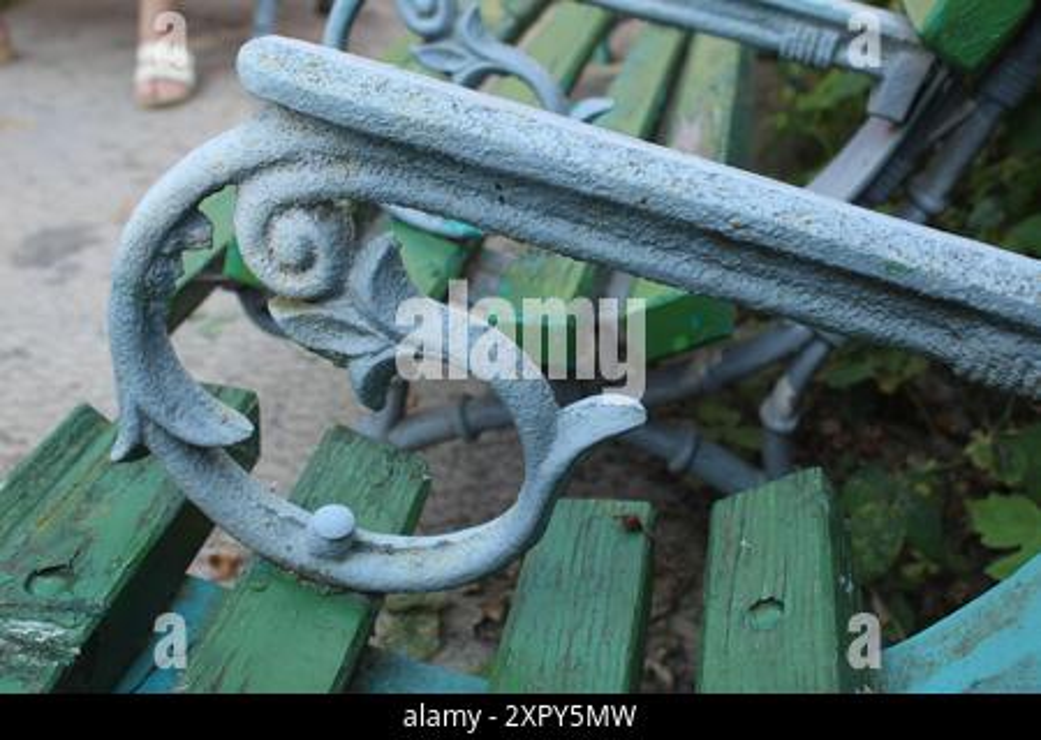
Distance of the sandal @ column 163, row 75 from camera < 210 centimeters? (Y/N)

N

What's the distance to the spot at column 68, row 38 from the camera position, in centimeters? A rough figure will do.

about 472 centimeters

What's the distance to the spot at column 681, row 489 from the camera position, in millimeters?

about 3084 millimeters

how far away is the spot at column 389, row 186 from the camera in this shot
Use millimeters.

about 1848 millimeters

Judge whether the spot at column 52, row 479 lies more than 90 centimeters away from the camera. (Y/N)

Y

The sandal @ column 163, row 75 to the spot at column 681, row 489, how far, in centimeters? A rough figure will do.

about 168 centimeters

